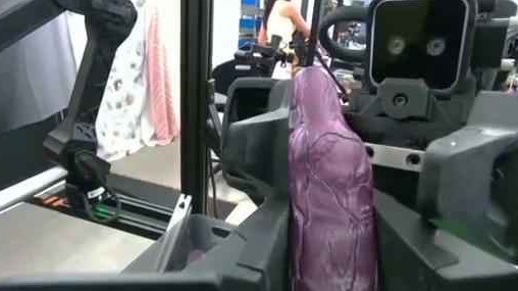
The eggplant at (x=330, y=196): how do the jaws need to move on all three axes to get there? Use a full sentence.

From the current fingertip position, the eggplant at (x=330, y=196) is reached by moving 0.002 metres right, 0.013 metres up and 0.017 metres back.

